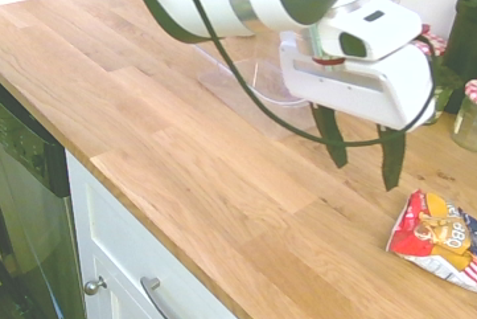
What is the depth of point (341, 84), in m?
0.543
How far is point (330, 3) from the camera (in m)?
0.413
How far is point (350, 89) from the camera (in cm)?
53.4
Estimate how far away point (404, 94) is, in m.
0.472
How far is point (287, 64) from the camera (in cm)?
61.4
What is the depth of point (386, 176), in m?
0.572
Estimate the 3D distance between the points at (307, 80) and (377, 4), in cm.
12.6
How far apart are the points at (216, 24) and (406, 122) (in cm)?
19.9
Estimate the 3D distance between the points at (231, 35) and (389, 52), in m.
0.141
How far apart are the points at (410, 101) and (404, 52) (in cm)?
4.5
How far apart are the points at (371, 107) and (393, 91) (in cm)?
4.8
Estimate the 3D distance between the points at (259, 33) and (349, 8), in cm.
9.7
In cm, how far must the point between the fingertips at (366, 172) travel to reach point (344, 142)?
4.9
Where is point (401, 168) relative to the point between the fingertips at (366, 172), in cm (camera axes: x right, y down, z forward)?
2.6, -0.5, -4.9
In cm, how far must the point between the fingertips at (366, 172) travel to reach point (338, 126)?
6.5
